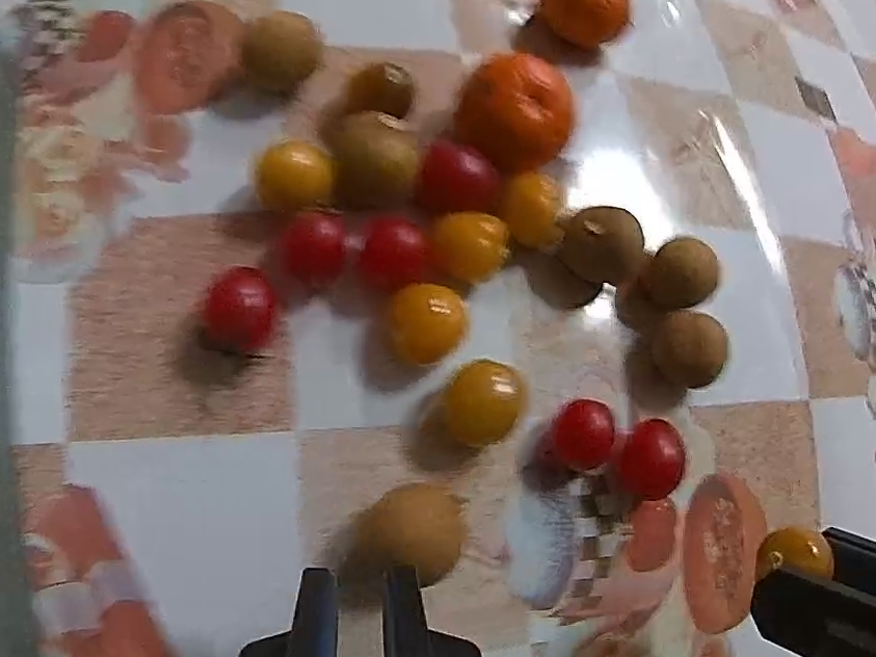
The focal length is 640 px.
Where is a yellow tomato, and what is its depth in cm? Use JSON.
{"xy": [423, 314], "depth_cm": 16.4}
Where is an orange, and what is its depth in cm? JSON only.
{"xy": [515, 107], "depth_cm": 16.5}
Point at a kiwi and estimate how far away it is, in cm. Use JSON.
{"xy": [602, 247], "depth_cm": 17.2}
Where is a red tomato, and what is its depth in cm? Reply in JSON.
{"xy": [654, 454], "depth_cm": 16.8}
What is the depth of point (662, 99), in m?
0.209
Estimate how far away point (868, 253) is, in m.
0.215
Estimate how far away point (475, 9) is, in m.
0.204
